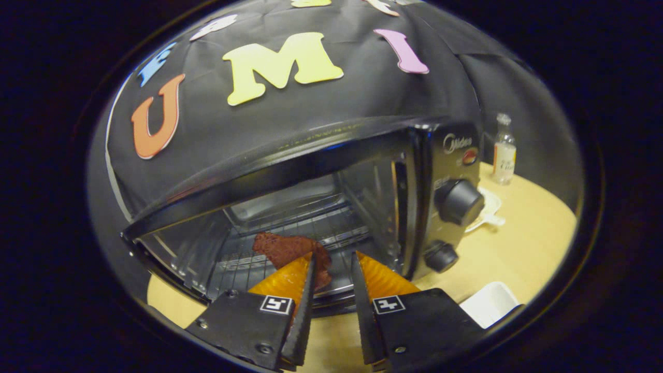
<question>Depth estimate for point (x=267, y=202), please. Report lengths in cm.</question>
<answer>30.5cm, roughly.</answer>
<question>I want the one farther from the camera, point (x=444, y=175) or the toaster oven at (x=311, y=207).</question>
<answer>My answer is the toaster oven at (x=311, y=207).</answer>
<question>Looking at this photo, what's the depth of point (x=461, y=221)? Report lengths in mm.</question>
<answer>Point (x=461, y=221) sits about 78mm away.</answer>
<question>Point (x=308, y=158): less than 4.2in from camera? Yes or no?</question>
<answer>Yes.</answer>
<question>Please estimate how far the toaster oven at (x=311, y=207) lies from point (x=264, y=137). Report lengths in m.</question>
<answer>About 0.281m.</answer>
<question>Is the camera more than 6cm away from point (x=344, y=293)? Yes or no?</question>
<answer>Yes.</answer>
